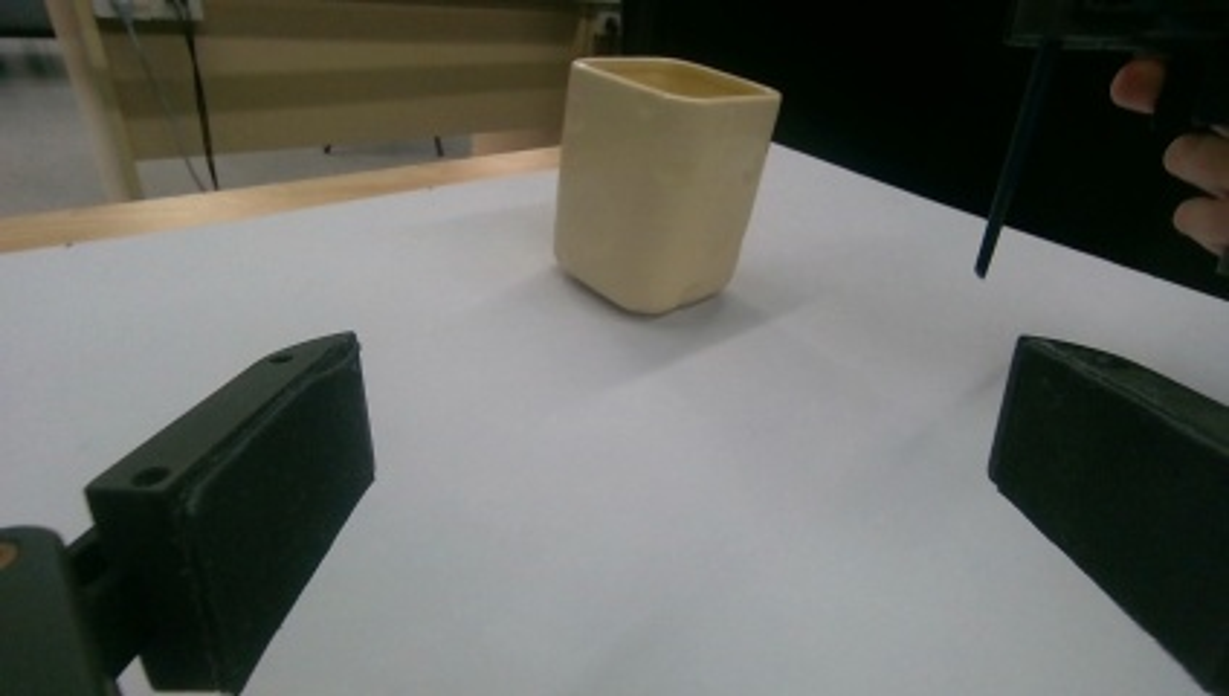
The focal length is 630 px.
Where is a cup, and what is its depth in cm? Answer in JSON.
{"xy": [662, 181], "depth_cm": 28.0}
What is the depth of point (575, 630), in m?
0.180
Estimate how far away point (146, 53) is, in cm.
120.2
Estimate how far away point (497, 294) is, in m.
0.328
